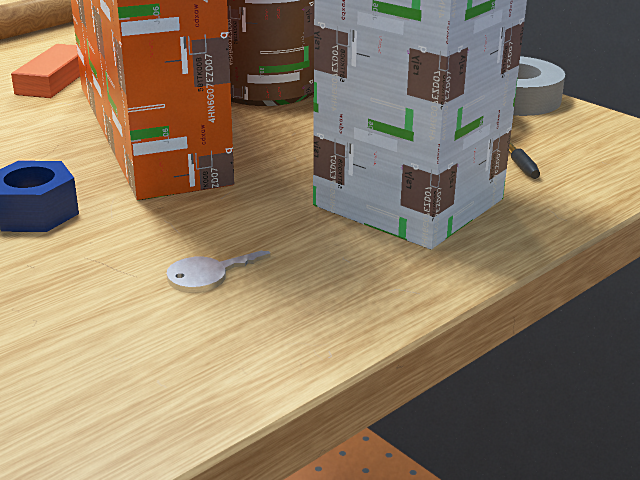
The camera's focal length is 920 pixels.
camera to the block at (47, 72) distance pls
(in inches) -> It's about 23.7 inches away.
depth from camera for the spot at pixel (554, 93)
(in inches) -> Close to 23.1 inches.
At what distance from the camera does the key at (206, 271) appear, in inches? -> The depth is 16.2 inches.
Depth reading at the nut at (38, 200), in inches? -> 17.3 inches from the camera.
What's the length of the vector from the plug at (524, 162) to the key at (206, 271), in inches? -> It's about 7.8 inches.
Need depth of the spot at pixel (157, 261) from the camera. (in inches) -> 16.7 inches.
